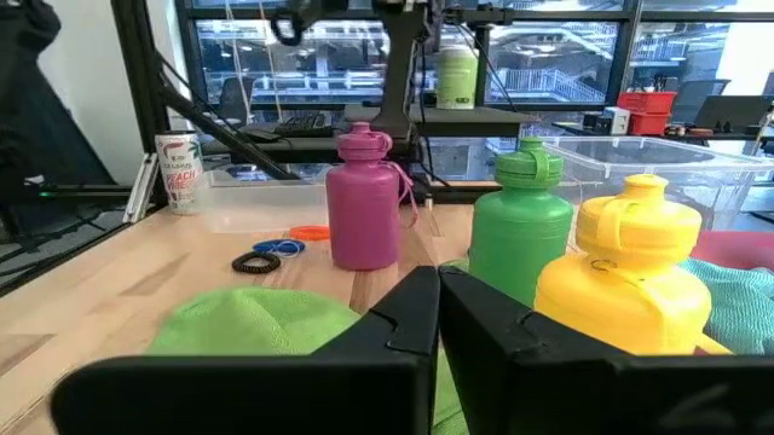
If the column index for the yellow plastic bottle at (617,291) were accidentally copied from the purple bottle at (364,181), would it be too small or too large, with columns numbered left to right?
too small

If something moved straight from the lens to each object at the same pace, which trip, to the green bottle at (523,216) or the yellow plastic bottle at (617,291), would be slower?
the green bottle

If the arm is centered on the green bottle at (523,216) and needs to be centered on the purple bottle at (364,181), does it move left or right in the camera view?
left

Advising a photographer using on-camera flash on two matching objects: which risks being overexposed, the purple bottle at (364,181) or the yellow plastic bottle at (617,291)?
the yellow plastic bottle

